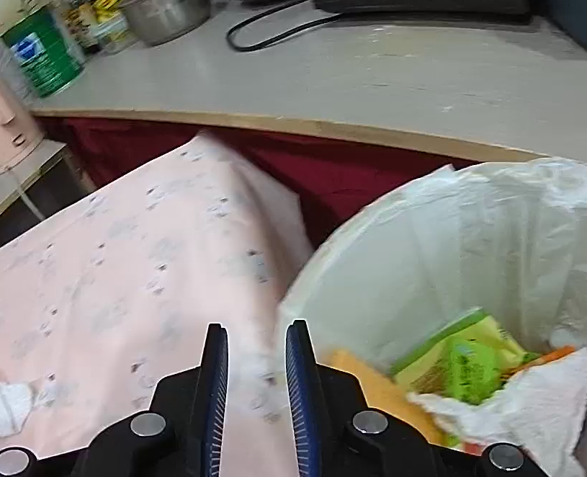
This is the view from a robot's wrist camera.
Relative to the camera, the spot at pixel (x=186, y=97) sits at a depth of 52.4 centimeters.
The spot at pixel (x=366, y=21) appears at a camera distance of 51.9 centimeters.
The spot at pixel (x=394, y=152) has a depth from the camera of 38.4 centimeters.
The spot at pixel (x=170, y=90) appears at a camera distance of 56.8 centimeters.
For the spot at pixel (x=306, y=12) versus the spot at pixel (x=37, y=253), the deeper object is the spot at pixel (x=306, y=12).
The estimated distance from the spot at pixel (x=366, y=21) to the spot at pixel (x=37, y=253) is 49.3 centimeters.
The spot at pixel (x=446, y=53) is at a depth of 40.2 centimeters.
